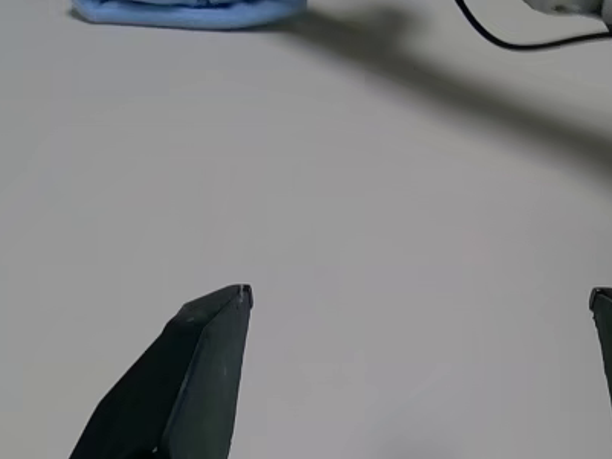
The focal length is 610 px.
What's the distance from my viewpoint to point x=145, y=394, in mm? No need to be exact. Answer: 83
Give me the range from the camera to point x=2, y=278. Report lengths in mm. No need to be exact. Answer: 235
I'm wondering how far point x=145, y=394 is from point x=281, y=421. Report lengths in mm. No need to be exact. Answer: 122
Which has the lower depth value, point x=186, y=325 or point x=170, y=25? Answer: point x=186, y=325
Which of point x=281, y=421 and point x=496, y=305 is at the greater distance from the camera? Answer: point x=496, y=305
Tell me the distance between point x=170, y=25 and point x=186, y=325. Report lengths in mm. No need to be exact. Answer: 373
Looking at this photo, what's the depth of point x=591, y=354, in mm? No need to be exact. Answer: 228
